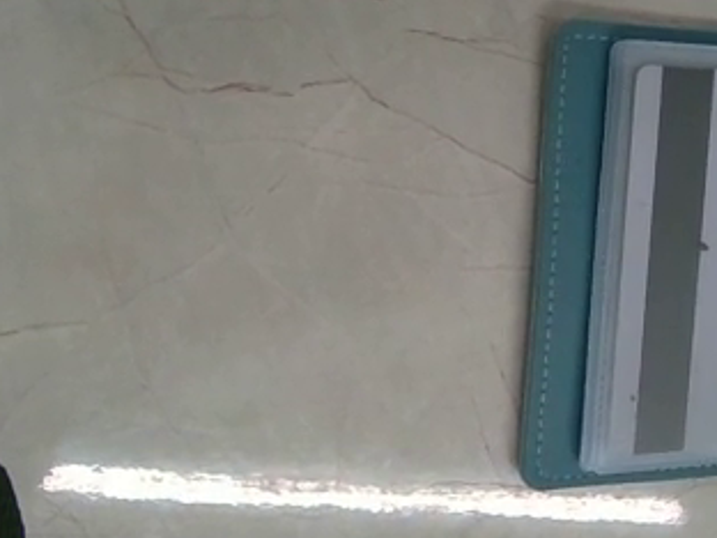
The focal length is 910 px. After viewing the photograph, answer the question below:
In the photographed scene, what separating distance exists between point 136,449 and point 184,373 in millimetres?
18

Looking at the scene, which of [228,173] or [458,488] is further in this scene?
[458,488]

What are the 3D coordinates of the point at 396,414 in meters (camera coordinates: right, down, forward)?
(0.009, 0.031, 0.200)

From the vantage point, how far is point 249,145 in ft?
0.599

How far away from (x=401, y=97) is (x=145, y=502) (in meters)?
0.098

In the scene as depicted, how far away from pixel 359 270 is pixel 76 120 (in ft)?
0.207

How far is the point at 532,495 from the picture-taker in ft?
0.689

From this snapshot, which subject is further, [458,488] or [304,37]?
[458,488]

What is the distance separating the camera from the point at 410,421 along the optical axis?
0.660 ft

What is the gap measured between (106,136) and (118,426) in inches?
2.30

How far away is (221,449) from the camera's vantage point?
0.195 m

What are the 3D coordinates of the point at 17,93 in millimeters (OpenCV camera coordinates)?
(-64, -33, 173)

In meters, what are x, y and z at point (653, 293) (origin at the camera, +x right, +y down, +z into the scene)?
(0.064, 0.005, 0.193)

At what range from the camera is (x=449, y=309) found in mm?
197

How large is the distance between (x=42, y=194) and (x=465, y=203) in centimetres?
8.4

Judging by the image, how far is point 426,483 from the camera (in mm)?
205

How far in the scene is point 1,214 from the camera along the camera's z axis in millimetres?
178

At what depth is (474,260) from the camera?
0.641 ft

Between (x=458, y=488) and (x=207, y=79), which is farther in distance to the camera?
(x=458, y=488)

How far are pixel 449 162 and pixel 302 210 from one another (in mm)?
32

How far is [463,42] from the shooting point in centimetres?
18.4
